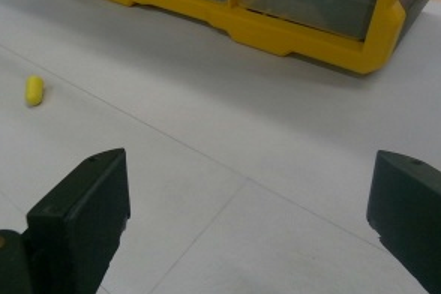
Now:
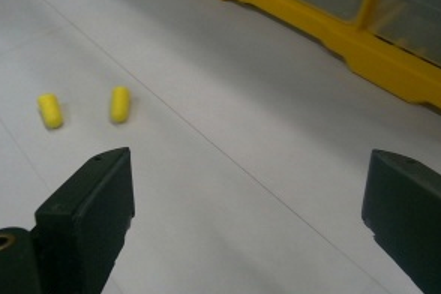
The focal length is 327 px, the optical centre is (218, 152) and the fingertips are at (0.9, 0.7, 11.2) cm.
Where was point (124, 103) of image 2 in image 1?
[37, 88]
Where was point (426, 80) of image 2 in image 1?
[287, 33]
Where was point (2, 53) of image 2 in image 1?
out of view
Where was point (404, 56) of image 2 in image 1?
[270, 20]
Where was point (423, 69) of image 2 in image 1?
[284, 26]
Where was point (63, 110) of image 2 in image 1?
out of view
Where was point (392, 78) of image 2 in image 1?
[265, 39]
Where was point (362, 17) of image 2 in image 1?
out of view
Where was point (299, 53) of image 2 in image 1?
[192, 35]
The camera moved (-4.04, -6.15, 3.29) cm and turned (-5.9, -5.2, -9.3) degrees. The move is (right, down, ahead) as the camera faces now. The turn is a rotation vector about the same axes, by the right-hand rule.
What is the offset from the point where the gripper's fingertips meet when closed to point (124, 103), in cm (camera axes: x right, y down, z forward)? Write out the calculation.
Same point in image 1: (37, 88)
Lens distortion: small
Without the rotation = (37, 88) rotated by (5.9, 5.2, 9.3) degrees = (84, 30)
Parallax in y = 30 - 103 = -73 px
Pixels from centre = 30 - 152 = -122 px
Depth = (focal length * move down - pixels from centre * move ahead) / parallax = (327 * (-6.15) - (-122) * 3.29) / (-73) = (-2011.05 - (-401.38)) / (-73) = -1609.67 / (-73) = 22.1 cm
Right of the camera = (x - centre x) * depth / focal length = (124 - 218) * 22.1 / 327 = -6.4 cm
Down from the camera = (y - centre y) * depth / focal length = (103 - 152) * 22.1 / 327 = -3.3 cm
Offset = (right, down, depth) - fingertips = (-6.4, -3.3, 22.1) - (0.9, 0.7, 11.2) = (-7.3, -4.0, 10.9) cm
If I closed now, would that point be between the fingertips? no
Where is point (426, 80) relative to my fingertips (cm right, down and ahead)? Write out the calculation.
Same point in image 1: (287, 33)
Lens distortion: small
Without the rotation = (287, 33) rotated by (5.9, 5.2, 9.3) degrees = (345, 6)
Parallax in x = 345 - 426 = -81 px
Pixels from centre = 345 - 218 = 127 px
Depth = (focal length * move right - pixels from centre * move ahead) / parallax = (327 * (-4.04) - 127 * 3.29) / (-81) = (-1321.08 - 417.83) / (-81) = -1738.91 / (-81) = 21.5 cm
Right of the camera = (x - centre x) * depth / focal length = (426 - 218) * 21.5 / 327 = 13.7 cm
Down from the camera = (y - centre y) * depth / focal length = (80 - 152) * 21.5 / 327 = -4.7 cm
Offset = (right, down, depth) - fingertips = (13.7, -4.7, 21.5) - (0.9, 0.7, 11.2) = (12.8, -5.4, 10.3) cm
If I closed now, would that point be between the fingertips? no
